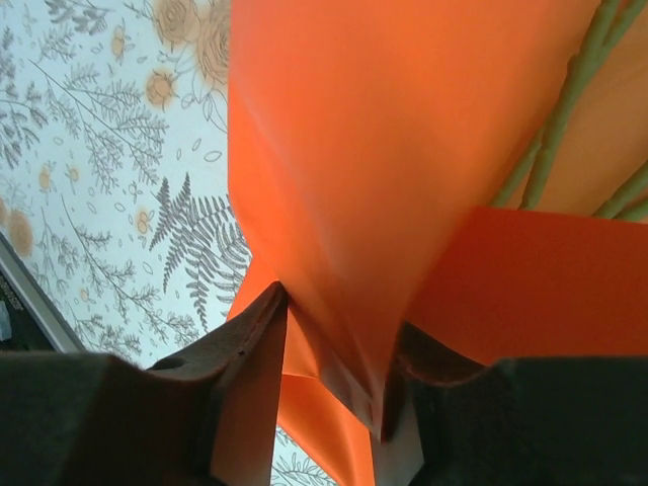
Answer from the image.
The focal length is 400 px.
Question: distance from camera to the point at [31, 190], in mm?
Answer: 313 mm from the camera.

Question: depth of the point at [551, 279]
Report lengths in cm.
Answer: About 11.7 cm from the camera.

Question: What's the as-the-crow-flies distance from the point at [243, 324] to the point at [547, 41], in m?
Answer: Roughly 0.125 m.

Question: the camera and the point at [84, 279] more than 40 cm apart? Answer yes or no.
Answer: No

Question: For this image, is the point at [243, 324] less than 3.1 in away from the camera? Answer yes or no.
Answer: No

